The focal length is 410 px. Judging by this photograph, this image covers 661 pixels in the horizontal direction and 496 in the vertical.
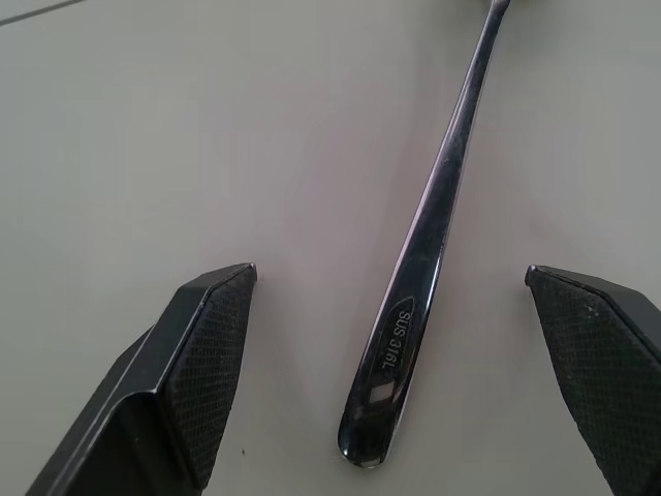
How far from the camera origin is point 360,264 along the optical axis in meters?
0.10

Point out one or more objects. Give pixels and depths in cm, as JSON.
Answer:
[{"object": "metal spoon", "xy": [434, 222], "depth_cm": 9.7}]

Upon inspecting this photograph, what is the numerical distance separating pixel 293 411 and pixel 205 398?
0.096ft

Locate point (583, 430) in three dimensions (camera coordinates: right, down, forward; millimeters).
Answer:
(48, 33, 75)

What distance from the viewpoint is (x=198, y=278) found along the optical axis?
8.4 centimetres

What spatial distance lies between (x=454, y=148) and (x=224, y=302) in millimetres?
68

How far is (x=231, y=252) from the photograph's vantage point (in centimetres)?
10.6

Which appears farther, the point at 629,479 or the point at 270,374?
the point at 270,374

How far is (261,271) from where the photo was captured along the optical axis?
4.07 inches

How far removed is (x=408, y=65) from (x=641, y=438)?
0.333 ft

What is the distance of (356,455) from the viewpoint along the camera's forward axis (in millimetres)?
84

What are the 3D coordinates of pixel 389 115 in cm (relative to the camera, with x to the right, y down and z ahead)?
(1.8, -3.7, 11.2)

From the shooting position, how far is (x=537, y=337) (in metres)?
0.09

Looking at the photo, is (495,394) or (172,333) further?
(495,394)

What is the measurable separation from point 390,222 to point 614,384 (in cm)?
5.6

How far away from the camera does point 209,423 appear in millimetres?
68

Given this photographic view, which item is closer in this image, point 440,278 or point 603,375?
point 603,375

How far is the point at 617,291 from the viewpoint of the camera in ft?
0.23
